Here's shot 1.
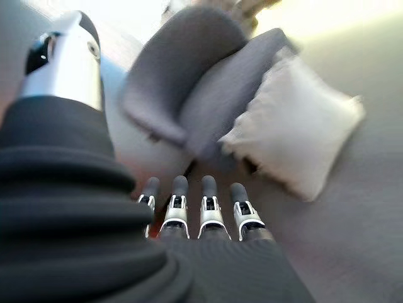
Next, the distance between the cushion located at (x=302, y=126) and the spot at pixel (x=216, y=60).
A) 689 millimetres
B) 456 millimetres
A)

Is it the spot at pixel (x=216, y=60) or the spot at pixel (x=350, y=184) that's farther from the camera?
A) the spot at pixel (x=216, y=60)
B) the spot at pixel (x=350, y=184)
A)

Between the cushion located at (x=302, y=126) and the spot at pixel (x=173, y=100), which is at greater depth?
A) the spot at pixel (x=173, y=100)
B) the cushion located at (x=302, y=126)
A)

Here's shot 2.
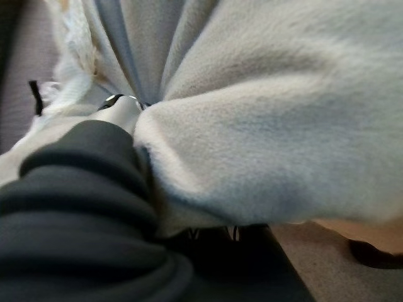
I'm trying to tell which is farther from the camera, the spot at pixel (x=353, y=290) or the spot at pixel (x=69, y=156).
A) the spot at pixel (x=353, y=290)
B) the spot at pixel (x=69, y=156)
A)

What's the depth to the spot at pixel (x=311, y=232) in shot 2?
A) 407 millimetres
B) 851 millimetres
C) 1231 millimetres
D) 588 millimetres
A)

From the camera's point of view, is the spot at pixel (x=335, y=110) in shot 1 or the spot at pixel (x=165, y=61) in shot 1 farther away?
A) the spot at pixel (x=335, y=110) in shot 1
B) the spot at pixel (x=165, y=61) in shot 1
B)

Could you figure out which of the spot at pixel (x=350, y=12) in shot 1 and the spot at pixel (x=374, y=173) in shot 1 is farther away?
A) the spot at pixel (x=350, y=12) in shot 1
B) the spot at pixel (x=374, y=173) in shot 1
A)

